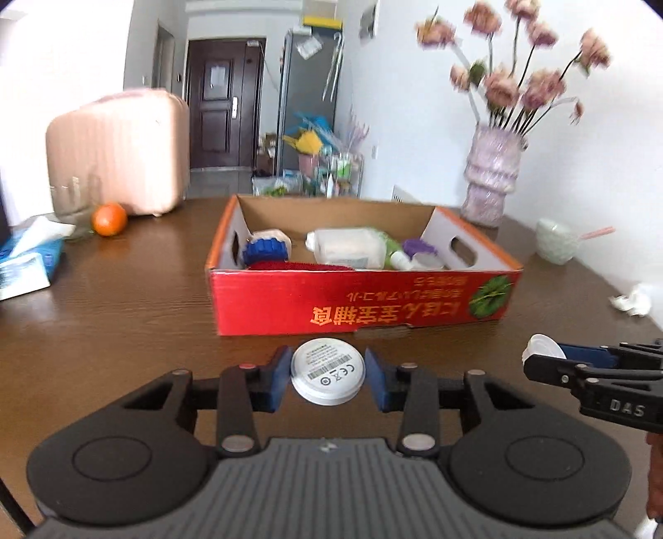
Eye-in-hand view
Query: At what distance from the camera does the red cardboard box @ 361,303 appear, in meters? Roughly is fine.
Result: 0.28 meters
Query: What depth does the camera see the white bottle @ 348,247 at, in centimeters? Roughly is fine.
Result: 38 centimeters
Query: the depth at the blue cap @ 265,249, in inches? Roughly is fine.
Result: 13 inches
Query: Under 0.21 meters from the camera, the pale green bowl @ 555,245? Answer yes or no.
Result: no
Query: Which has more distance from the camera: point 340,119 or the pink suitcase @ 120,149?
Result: point 340,119
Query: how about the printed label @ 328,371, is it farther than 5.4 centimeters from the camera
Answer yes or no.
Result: yes
